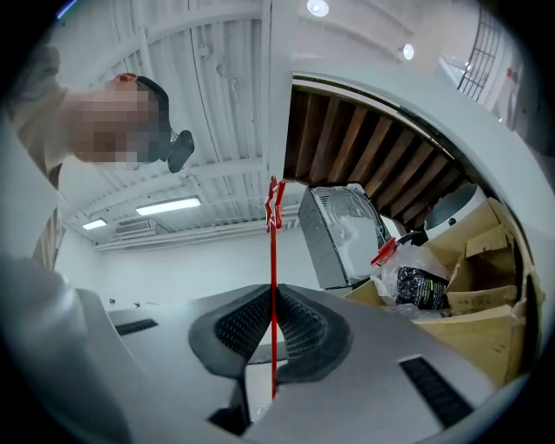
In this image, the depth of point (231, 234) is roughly 2822 mm.
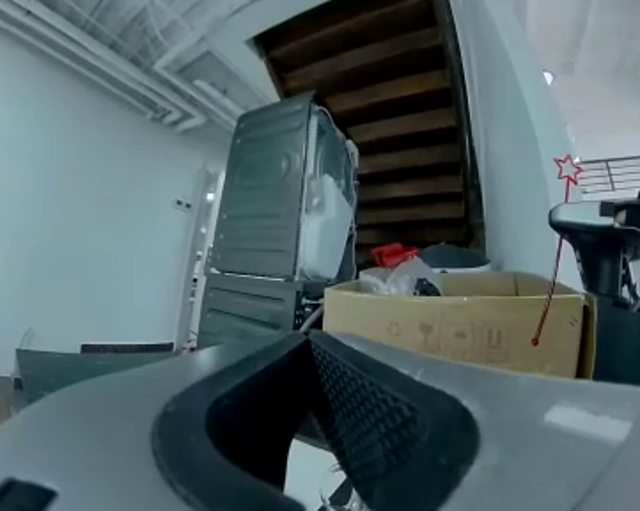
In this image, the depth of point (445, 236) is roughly 2398 mm.
